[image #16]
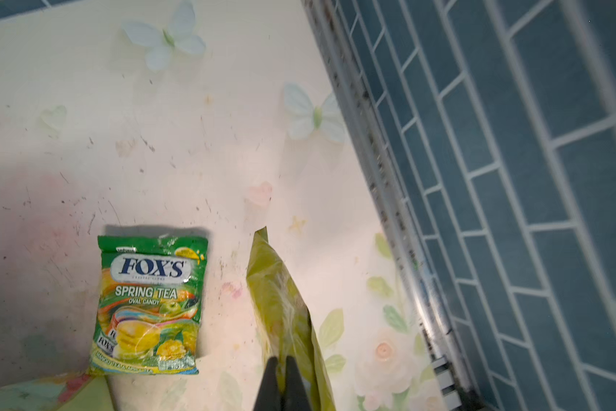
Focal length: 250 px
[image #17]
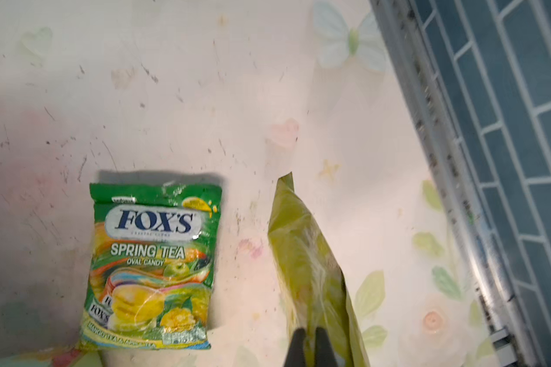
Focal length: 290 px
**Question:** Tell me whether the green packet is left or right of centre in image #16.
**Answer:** left

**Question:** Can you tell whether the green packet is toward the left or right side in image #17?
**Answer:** left

